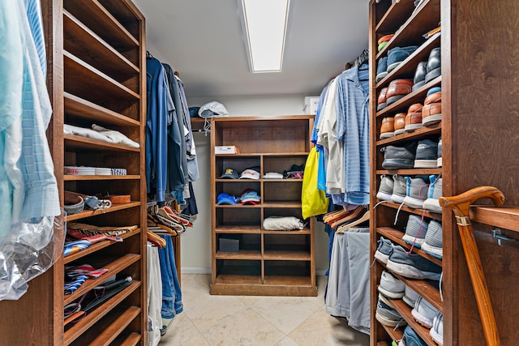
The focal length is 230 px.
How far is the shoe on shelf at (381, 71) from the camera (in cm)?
119.8
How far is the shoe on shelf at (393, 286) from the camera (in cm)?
112.8
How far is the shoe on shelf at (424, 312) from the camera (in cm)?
92.3
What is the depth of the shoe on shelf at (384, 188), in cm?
116.2
